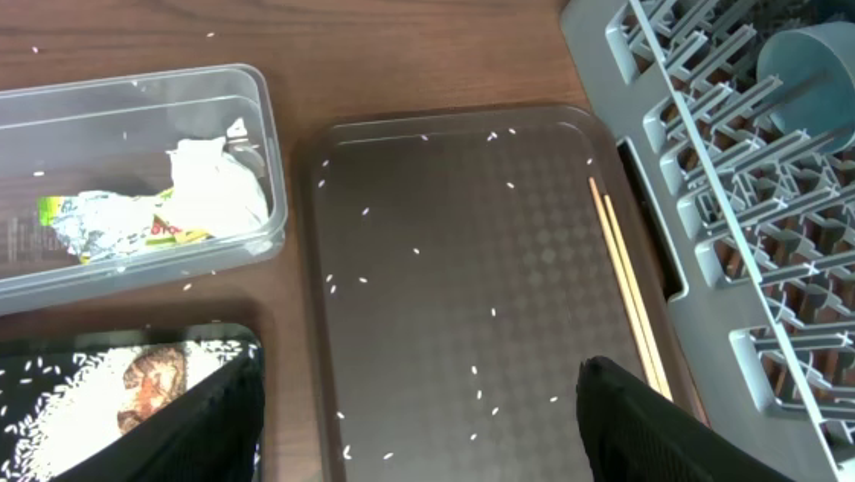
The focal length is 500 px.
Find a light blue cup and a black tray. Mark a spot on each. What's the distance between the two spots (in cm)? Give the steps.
Light blue cup: pixel (831, 78), depth ≈ 41.6 cm
Black tray: pixel (84, 337), depth ≈ 36.6 cm
Gap across the image ≈ 63.4 cm
Depth gap = 41.6 − 36.6 = 5.0 cm
Total distance = √(gap across the image² + depth gap²) = √(63.4² + 5.0²) = 63.6 cm
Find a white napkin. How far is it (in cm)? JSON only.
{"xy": [214, 183], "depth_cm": 39.1}
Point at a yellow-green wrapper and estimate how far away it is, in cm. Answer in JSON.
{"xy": [99, 223], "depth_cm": 35.2}
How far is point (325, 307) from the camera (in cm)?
39.9
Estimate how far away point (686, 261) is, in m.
0.409
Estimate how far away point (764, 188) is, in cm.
47.9
